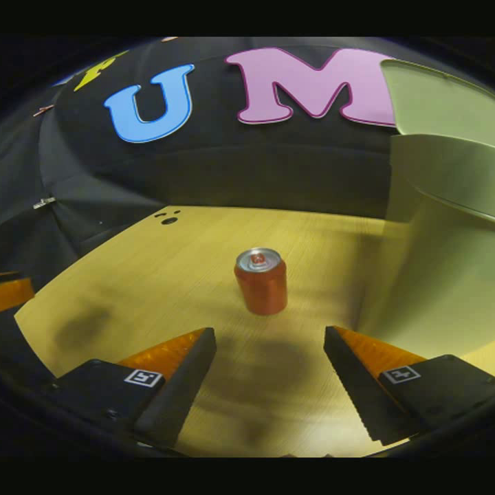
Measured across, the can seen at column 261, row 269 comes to 6 centimetres.
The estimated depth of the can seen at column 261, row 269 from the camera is 28 centimetres.
